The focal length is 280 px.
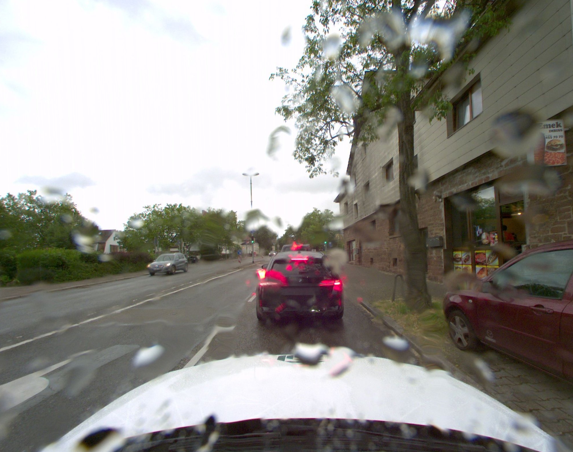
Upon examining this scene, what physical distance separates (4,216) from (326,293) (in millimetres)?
49767

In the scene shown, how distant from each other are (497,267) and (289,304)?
3.33m

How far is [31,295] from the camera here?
41.3 ft

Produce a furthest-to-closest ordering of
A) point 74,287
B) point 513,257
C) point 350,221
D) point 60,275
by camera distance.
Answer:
point 350,221 → point 60,275 → point 74,287 → point 513,257

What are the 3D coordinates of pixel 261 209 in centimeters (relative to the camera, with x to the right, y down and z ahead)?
(-279, -178, 3247)

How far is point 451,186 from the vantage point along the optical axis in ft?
30.1

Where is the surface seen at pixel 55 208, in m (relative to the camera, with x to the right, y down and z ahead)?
(-41.63, -2.96, 52.40)

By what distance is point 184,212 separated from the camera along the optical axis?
56.3 m

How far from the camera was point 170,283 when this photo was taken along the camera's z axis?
1460cm

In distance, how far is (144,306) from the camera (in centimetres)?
792

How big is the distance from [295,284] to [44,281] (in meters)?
18.3

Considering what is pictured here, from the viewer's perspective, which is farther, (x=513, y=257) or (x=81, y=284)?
(x=81, y=284)

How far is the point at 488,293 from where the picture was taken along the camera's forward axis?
3.17 metres

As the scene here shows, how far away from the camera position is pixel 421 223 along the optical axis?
446 inches

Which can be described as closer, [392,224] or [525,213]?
[525,213]

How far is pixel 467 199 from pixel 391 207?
5.83 m

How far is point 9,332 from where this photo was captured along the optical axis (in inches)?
222

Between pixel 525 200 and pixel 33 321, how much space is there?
11.8 m

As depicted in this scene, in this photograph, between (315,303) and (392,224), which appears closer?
(315,303)

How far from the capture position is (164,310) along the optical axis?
7221 millimetres

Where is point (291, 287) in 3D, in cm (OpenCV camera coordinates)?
(12, 120, 534)

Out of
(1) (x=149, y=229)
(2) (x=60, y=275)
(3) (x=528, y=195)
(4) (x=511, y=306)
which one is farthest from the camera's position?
(1) (x=149, y=229)

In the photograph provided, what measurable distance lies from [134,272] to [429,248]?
24.2 m
